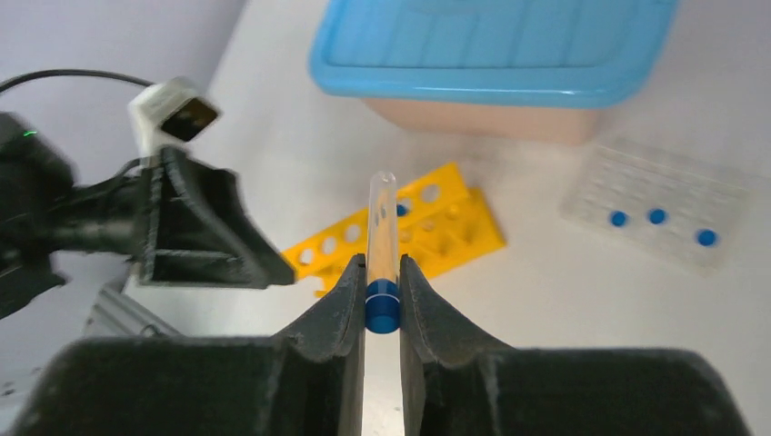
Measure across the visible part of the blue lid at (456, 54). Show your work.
Real size: about 32.0 cm
Edge pixels: (311, 54), (658, 54)
Size in the image = 658 - 311 = 347 px
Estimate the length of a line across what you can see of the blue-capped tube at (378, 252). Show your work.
Real size: about 1.2 cm
Edge pixels: (366, 252), (398, 252)
Size in the image = 398 - 366 = 32 px
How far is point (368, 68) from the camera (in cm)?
38.5
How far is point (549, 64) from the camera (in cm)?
30.4
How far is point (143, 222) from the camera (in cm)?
27.2
